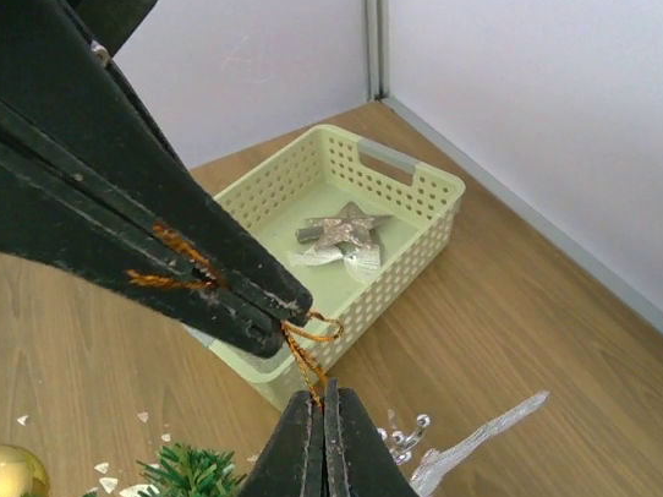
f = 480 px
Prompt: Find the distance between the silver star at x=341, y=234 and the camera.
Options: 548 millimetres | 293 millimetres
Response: 548 millimetres

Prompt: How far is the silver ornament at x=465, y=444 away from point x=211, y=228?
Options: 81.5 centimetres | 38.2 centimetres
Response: 38.2 centimetres

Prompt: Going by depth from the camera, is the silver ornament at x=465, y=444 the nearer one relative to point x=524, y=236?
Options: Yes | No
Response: Yes

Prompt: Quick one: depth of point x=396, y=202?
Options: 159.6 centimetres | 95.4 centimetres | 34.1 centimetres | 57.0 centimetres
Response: 57.0 centimetres

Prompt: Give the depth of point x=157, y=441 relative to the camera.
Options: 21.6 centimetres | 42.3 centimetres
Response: 42.3 centimetres

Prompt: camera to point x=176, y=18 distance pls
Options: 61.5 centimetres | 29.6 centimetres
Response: 61.5 centimetres

